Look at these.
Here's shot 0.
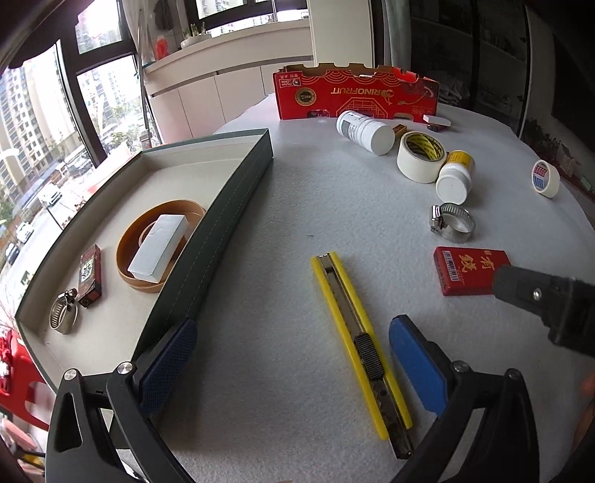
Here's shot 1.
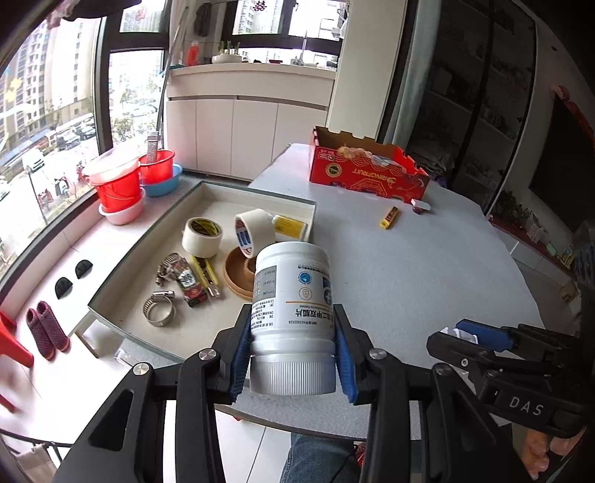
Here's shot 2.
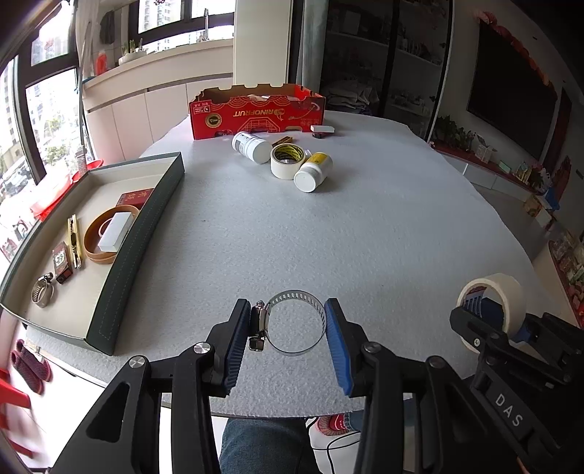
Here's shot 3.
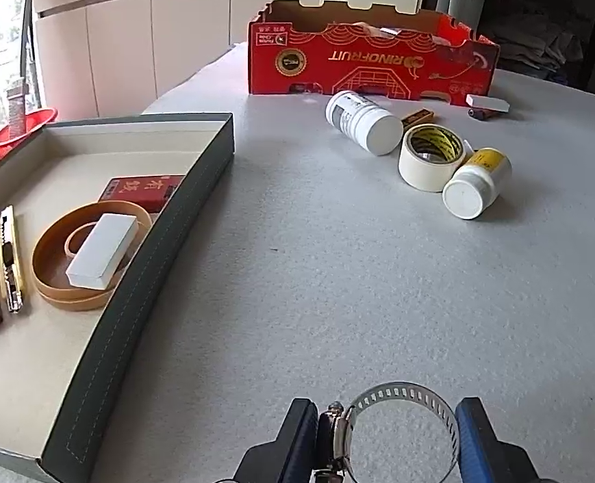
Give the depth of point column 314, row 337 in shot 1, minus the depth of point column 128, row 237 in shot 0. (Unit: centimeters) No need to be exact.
-7 cm

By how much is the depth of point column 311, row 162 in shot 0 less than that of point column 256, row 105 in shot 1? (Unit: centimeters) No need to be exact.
89 cm

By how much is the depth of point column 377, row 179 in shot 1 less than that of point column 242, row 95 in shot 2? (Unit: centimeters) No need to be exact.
7 cm

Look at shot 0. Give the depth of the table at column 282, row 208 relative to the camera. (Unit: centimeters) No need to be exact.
19 cm

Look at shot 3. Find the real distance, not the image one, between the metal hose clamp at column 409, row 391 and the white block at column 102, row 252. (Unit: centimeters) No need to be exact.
17 cm

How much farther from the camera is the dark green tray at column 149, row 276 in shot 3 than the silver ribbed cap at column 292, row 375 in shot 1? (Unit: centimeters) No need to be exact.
13 cm

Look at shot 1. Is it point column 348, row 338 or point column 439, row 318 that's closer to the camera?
point column 348, row 338

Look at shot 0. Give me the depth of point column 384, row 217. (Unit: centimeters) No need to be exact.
17 cm

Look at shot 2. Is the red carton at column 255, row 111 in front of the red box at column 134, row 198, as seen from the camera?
nope

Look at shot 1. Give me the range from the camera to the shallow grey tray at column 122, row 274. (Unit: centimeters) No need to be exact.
21 cm

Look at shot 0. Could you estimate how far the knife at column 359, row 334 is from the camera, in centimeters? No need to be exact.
11 cm

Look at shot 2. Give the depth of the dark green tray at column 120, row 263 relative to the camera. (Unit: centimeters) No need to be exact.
15 cm

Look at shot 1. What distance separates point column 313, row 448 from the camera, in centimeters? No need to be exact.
26 cm

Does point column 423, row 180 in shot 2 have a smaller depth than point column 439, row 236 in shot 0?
nope

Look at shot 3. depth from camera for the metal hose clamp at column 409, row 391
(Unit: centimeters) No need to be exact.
12 cm

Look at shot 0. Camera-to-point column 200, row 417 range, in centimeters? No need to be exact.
9 cm

